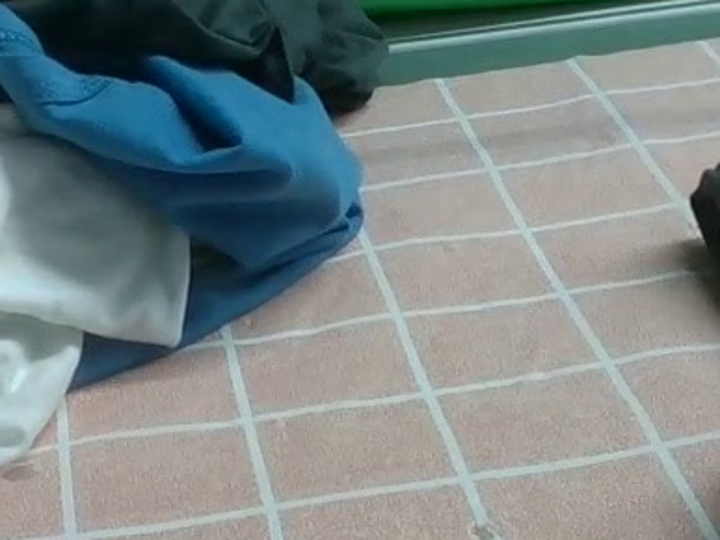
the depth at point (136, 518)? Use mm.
397mm

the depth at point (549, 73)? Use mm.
606mm

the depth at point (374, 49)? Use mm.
593mm

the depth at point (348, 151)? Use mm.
520mm

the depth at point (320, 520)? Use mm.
394mm

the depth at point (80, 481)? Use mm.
412mm

